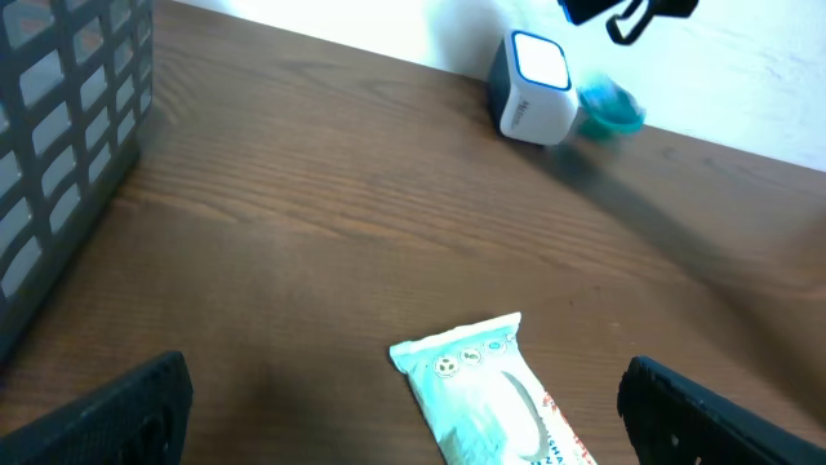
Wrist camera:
how much to move the arm left or right and up or down so it lines up with the white barcode scanner
Answer in meters. A rough figure will do.
0.13 to the right, then 0.01 up
Where is the packet vertically relative to where my hand is pointing, in the wrist camera image (meters)? A rough figure will do.
0.10 down
Depth estimate for the white barcode scanner, please. Answer in meters. A rough figure will do. Just the number.
0.46
The packet is to the right of the end effector, true? Answer yes or no.
yes
By how much should the gripper move forward to bring its tips level with the packet (meters)? A rough figure will do. Just the number.
0.07
